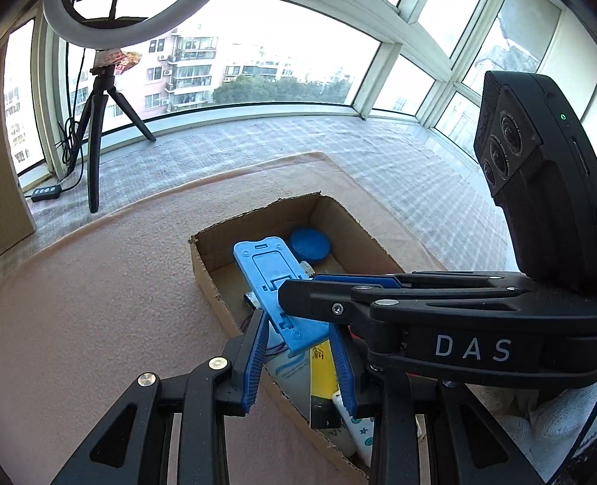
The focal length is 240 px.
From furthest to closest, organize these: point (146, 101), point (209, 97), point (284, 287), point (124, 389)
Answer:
point (209, 97) → point (146, 101) → point (124, 389) → point (284, 287)

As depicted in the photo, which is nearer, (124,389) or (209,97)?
(124,389)

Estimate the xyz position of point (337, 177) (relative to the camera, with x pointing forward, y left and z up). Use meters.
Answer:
(0.439, -0.073, 0.122)

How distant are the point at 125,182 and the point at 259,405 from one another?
1.142ft

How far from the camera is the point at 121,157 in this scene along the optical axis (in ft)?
1.046

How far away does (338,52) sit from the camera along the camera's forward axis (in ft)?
1.785

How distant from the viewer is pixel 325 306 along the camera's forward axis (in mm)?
93

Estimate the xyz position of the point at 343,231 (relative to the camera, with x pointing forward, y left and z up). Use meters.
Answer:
(0.280, -0.053, 0.013)

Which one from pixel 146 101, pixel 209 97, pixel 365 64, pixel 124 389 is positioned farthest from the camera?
pixel 365 64

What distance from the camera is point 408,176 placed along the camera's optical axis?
0.578 metres

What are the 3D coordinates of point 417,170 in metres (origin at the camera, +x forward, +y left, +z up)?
(0.633, -0.351, 0.217)

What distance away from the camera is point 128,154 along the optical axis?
32.9 centimetres

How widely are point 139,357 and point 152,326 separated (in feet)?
0.113

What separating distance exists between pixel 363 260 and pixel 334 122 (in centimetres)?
55.0

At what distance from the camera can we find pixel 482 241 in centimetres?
51.5

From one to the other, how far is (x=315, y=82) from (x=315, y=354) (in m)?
0.702

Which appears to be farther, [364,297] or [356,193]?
[356,193]

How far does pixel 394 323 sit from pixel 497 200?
103 millimetres

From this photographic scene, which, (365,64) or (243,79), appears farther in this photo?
(365,64)

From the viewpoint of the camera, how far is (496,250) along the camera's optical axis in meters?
0.526

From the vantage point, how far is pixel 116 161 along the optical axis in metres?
0.310

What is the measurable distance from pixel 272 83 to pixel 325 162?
0.277 m

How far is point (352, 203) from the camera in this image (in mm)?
402
